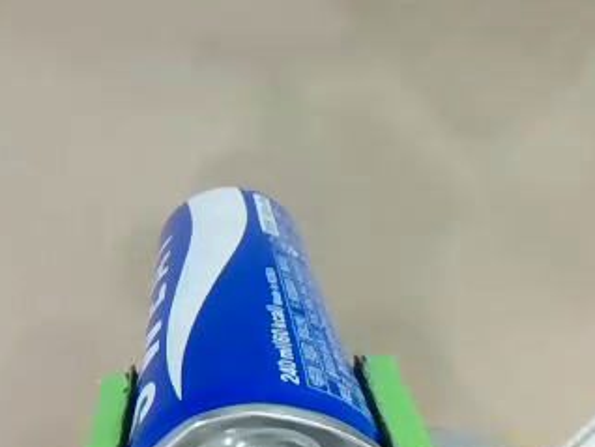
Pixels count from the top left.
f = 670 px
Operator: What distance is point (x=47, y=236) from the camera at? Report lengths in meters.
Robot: around 0.332 m
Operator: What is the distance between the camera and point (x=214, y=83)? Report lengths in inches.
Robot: around 13.1 in
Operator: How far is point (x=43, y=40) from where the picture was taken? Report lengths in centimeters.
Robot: around 32.3 cm
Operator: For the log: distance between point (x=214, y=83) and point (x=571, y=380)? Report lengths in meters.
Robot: around 0.261 m
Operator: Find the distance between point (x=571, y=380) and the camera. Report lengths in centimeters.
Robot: around 36.6 cm
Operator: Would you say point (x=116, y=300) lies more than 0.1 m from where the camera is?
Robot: yes
